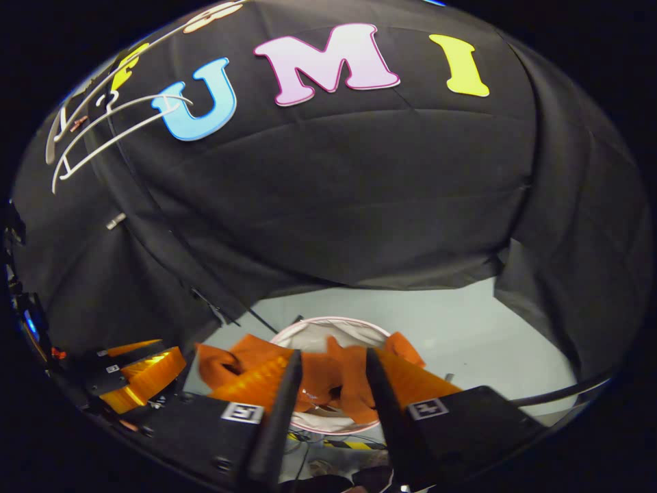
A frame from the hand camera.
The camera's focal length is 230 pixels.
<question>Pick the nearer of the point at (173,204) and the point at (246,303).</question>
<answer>The point at (173,204), it seems.</answer>
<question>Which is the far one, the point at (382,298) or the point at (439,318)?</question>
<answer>The point at (382,298) is the farther one.</answer>
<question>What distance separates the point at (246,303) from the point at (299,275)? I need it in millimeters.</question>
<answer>Around 366 mm.</answer>
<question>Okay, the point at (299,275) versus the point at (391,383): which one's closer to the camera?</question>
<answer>Pretty sure it's the point at (391,383).</answer>
